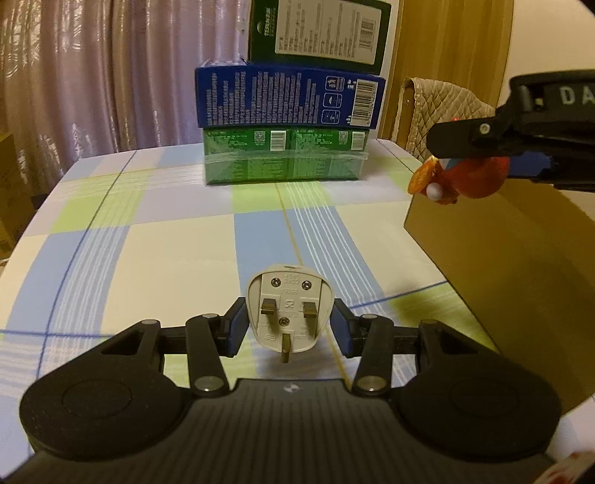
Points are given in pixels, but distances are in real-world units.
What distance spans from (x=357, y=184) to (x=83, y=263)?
43.6cm

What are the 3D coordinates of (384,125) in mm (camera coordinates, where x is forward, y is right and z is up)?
(664, 245, 293)

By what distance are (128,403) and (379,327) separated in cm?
8.2

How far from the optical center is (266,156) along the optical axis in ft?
1.335

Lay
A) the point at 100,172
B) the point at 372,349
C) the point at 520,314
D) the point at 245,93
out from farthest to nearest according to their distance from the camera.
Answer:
1. the point at 100,172
2. the point at 245,93
3. the point at 520,314
4. the point at 372,349

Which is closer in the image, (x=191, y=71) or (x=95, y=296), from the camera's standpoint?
(x=95, y=296)

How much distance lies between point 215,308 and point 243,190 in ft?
0.711

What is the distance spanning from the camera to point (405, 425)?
0.045 meters

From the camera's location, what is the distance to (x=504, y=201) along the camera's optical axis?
8.04 inches

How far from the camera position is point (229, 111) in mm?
352

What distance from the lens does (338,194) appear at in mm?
432

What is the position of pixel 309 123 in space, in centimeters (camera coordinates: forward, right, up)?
(39.2, 2.6, 16.8)

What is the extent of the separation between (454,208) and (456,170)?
183 millimetres

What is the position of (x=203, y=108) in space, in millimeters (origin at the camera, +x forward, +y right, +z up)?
(340, -122, 175)

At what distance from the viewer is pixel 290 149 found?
41.0 centimetres

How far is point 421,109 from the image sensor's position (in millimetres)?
578

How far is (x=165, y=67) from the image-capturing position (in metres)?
1.025

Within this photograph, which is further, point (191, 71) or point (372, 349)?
point (191, 71)

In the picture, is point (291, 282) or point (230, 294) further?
point (230, 294)

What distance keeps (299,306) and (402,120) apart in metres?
0.649

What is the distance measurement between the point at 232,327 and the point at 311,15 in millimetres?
382

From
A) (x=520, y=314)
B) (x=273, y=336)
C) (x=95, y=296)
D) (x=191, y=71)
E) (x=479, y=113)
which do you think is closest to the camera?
(x=273, y=336)

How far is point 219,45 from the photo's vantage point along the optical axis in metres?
1.035
